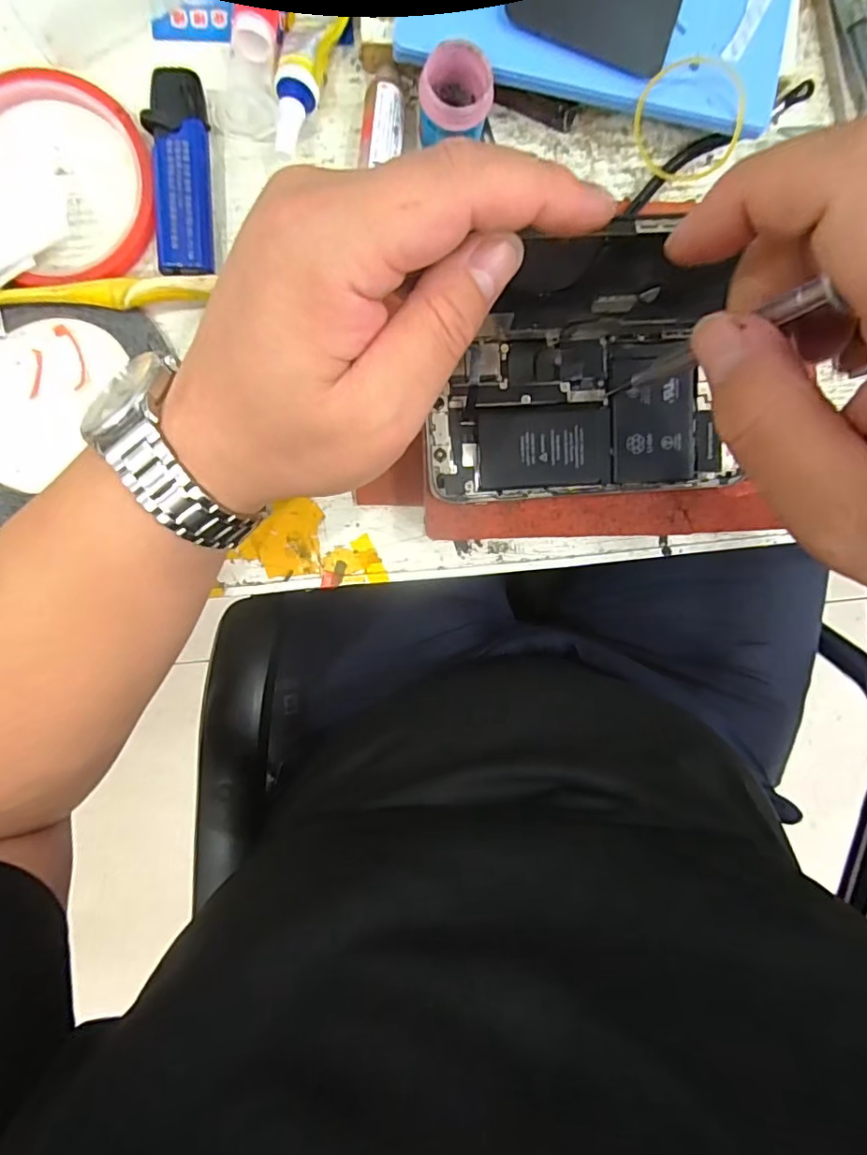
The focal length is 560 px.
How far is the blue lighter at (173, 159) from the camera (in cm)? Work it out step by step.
Edges: (168, 67), (193, 274)
Physical size ≈ 9.3 cm
Size in pixels = √((193 − 168)² + (274 − 67)²) = 209 px
Depth = focal length × physical size ÷ size in pixels = 560 × 9.3 ÷ 209 = 24.9 cm
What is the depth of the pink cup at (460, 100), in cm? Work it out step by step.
Edges: (454, 40), (454, 138)
Physical size ≈ 4.3 cm
Size in pixels = 138 − 40 = 98 px
Depth = focal length × physical size ÷ size in pixels = 560 × 4.3 ÷ 98 = 24.6 cm
